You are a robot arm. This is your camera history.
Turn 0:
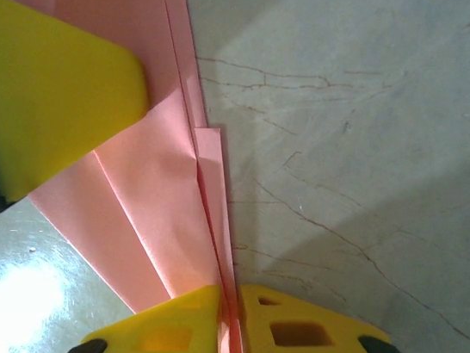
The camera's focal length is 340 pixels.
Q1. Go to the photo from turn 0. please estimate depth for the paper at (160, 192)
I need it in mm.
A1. About 91 mm.

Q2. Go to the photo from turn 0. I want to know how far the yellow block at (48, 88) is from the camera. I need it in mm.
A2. About 58 mm.

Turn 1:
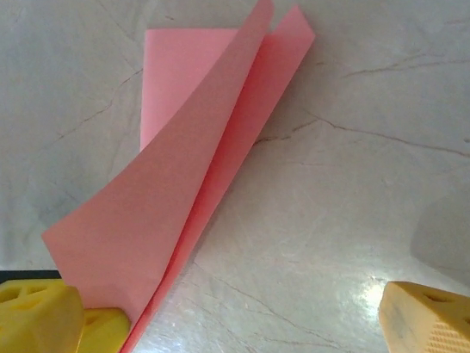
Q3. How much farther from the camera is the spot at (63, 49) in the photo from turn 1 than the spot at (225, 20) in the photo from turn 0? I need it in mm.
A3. 118 mm.

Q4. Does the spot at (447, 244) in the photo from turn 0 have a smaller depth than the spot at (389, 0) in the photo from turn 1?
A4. Yes.

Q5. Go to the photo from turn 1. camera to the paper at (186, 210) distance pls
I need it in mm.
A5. About 125 mm.

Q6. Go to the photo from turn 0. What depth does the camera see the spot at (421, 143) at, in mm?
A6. About 62 mm.

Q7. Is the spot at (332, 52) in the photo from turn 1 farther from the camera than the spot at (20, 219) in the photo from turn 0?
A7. No.

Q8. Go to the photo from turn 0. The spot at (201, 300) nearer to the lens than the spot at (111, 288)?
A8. Yes.

